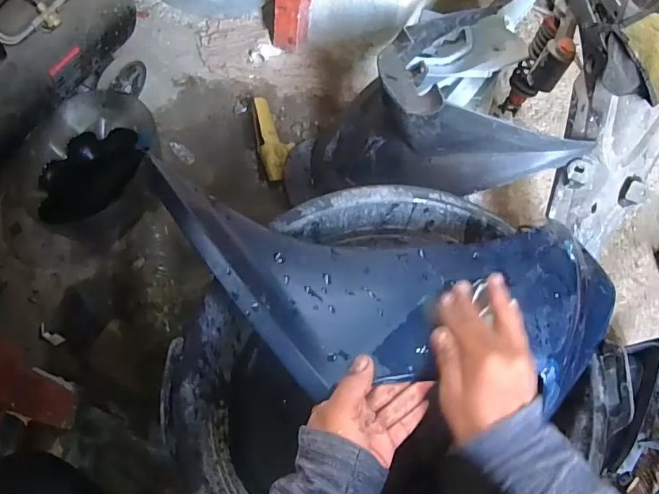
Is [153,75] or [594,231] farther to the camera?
[153,75]

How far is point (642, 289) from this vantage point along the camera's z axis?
2.720 ft

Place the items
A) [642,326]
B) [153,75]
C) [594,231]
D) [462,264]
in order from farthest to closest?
[153,75] > [642,326] > [594,231] > [462,264]

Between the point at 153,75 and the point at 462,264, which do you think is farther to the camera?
the point at 153,75

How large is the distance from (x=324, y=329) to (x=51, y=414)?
375 mm

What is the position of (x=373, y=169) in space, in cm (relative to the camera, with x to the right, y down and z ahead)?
(6.6, -12.0, 74.0)

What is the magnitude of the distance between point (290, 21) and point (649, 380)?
2.992 feet

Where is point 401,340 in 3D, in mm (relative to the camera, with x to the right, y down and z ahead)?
(58, 77, 394)

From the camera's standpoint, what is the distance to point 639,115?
58.1cm

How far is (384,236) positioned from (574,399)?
311mm

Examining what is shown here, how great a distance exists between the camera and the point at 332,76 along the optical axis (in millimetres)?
926

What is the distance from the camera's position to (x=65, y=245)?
30.13 inches

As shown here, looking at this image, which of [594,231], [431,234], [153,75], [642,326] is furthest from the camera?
[153,75]

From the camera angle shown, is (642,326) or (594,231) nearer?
(594,231)

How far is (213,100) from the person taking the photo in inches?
35.26

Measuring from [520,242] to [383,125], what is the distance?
1.035 feet

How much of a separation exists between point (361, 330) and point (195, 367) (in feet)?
0.523

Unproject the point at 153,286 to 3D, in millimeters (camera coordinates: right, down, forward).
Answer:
(-243, 54, 642)

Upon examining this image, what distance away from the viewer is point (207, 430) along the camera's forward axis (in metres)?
0.436

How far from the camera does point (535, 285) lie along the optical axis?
1.481ft

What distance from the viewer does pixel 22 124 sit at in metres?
0.646

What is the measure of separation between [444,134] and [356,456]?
1.504 ft

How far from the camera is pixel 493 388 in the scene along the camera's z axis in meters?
0.339
